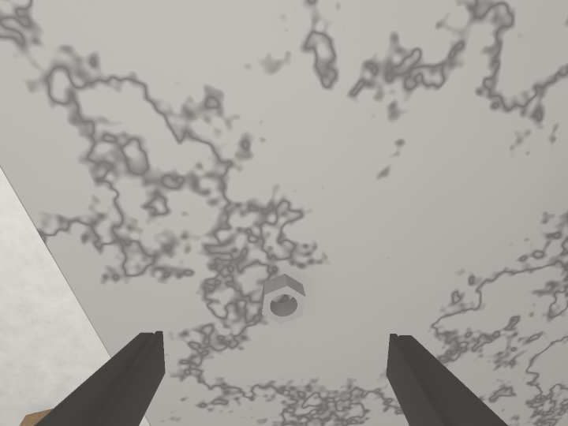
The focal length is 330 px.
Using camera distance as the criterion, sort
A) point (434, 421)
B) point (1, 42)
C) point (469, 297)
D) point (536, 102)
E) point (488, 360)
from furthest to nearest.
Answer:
point (488, 360) → point (469, 297) → point (536, 102) → point (1, 42) → point (434, 421)

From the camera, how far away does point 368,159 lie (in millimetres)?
142

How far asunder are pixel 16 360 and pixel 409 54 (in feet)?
5.269

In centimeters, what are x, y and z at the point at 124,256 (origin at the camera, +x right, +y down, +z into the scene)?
(-7.1, 1.9, 14.8)

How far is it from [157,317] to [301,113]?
0.118 meters

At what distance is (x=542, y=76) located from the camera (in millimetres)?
136

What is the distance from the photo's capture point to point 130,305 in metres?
0.159

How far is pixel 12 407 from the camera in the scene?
1.303 metres

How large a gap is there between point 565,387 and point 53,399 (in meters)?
1.657

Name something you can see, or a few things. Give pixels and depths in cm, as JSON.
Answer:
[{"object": "nut", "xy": [284, 308], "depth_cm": 16.4}]

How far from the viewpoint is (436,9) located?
0.122 meters

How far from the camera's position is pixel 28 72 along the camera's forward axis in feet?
0.383

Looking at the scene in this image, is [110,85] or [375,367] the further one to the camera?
[375,367]

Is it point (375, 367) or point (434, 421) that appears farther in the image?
point (375, 367)

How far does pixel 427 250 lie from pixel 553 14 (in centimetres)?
10.6

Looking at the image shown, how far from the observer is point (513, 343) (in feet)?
0.646

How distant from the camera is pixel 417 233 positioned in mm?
160

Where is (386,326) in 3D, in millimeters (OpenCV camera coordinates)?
(56, 61, 181)
